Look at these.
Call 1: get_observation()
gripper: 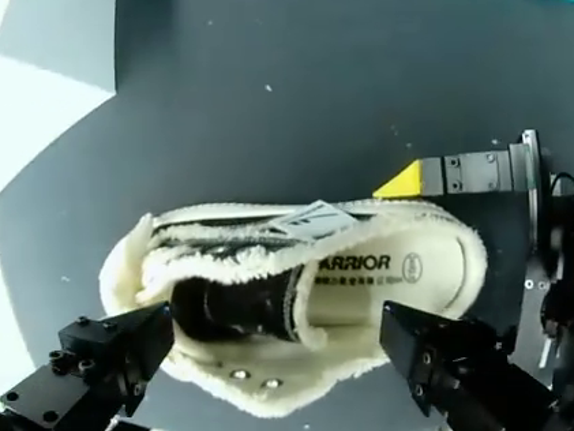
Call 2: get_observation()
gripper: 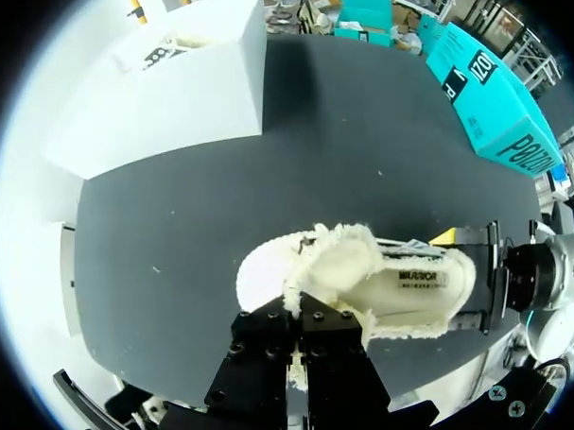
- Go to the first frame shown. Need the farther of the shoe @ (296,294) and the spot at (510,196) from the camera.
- The spot at (510,196).
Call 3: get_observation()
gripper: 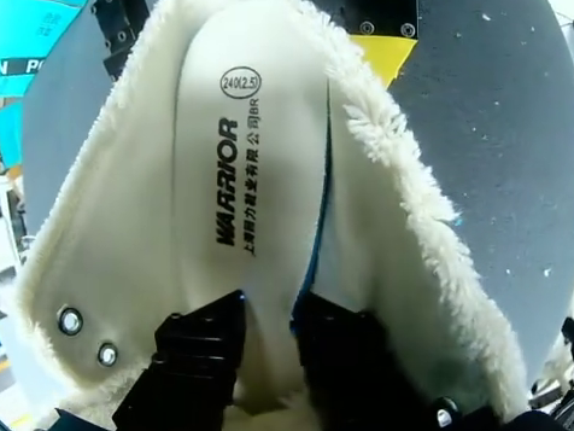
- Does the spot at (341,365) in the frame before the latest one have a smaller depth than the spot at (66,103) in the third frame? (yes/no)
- Yes.
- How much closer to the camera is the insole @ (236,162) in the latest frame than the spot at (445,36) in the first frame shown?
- 71 millimeters.
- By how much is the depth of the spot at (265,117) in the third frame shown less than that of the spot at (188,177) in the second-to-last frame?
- 153 millimeters.
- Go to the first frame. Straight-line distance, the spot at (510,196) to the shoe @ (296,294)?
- 164 millimeters.
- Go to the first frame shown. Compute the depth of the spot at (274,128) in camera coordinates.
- 198 millimeters.
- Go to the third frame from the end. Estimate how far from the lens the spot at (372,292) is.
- 160 millimeters.
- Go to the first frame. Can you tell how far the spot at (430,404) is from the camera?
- 63 millimeters.
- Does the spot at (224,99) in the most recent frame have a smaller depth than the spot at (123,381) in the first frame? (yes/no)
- No.
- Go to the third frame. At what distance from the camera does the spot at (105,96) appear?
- 138 millimeters.
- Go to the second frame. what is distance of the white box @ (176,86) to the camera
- 132 millimeters.
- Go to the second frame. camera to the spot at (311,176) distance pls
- 231 millimeters.
